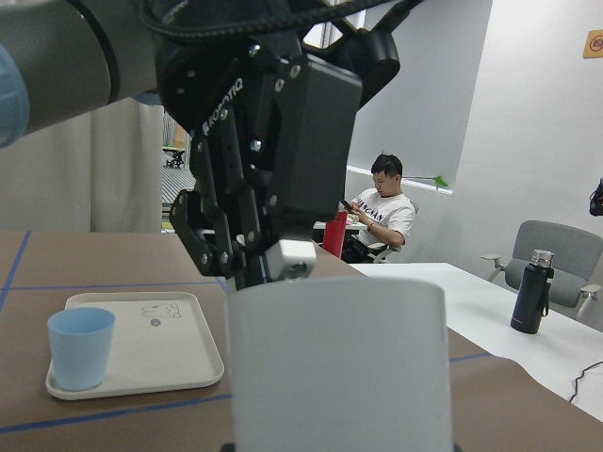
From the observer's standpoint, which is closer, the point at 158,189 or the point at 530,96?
the point at 158,189

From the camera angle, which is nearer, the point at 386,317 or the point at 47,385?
the point at 386,317

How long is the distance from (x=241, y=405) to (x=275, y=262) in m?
0.069

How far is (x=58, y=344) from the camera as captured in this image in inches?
20.35

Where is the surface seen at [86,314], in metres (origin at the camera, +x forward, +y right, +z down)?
(0.579, -0.288, 0.120)

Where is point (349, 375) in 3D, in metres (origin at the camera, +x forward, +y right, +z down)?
(0.113, 0.012, 0.039)

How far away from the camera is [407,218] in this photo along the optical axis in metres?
2.761

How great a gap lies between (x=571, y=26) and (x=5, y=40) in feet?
10.434

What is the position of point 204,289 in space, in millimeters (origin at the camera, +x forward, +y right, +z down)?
(917, -206, 137)

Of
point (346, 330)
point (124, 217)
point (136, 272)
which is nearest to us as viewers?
point (346, 330)

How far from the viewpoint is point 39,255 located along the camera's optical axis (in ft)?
3.207

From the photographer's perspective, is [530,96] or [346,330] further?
[530,96]

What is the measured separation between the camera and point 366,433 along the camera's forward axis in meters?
0.112

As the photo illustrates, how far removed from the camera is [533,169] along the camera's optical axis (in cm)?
281.6

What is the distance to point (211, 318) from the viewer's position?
2.590ft

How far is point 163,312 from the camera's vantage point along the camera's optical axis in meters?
0.787

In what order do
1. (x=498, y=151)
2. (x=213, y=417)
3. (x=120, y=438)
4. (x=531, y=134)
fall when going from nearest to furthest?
(x=120, y=438) → (x=213, y=417) → (x=531, y=134) → (x=498, y=151)

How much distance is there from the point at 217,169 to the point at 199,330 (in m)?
0.568

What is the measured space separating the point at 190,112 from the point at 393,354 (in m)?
0.187

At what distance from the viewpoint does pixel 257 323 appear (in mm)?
123

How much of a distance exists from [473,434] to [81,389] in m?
0.502

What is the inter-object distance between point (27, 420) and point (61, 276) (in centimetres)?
45.7

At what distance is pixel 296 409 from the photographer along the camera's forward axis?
11.4 centimetres
